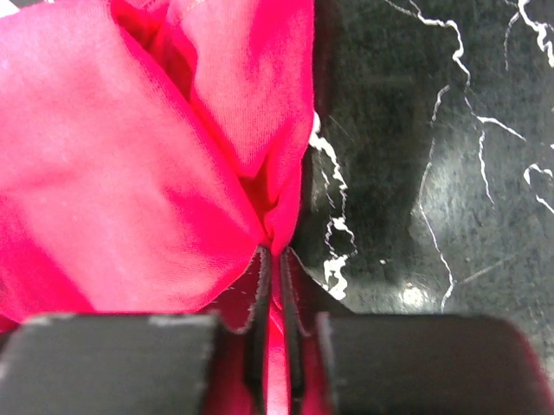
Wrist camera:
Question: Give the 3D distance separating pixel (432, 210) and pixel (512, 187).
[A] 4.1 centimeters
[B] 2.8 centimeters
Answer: B

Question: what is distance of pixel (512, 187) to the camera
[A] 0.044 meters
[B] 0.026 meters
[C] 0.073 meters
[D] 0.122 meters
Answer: D

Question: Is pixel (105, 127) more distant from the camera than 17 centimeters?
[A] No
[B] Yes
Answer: A

